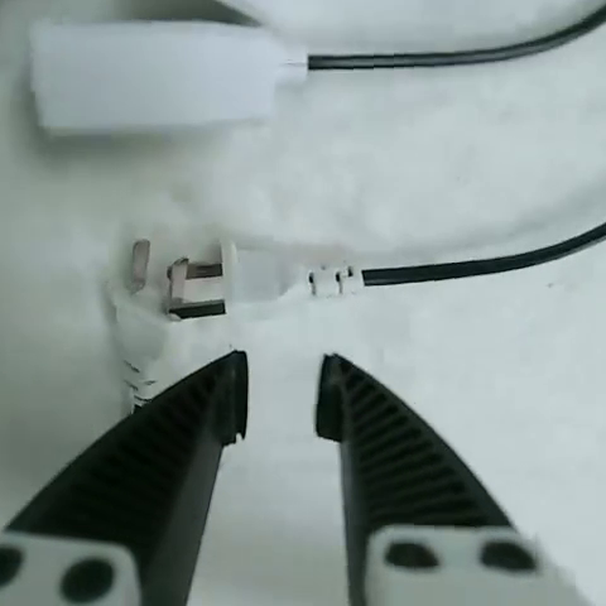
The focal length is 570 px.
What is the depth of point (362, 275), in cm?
16.8
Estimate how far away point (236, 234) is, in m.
0.163
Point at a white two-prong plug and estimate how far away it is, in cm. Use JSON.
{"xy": [236, 282], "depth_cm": 17.1}
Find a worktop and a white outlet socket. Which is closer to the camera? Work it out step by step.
Worktop: pixel (576, 380), depth ≈ 18.5 cm
White outlet socket: pixel (160, 76), depth ≈ 11.9 cm
Depths: 11.9 < 18.5
Closer to the camera: white outlet socket
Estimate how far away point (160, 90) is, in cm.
12.1
